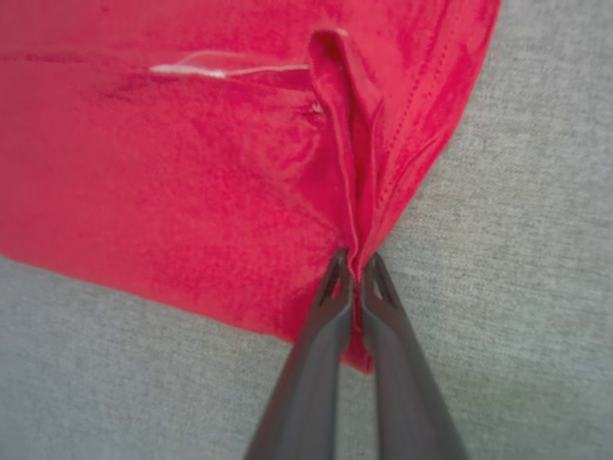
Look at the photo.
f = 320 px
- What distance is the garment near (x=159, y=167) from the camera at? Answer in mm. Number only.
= 116
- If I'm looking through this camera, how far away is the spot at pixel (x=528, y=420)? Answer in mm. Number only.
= 88
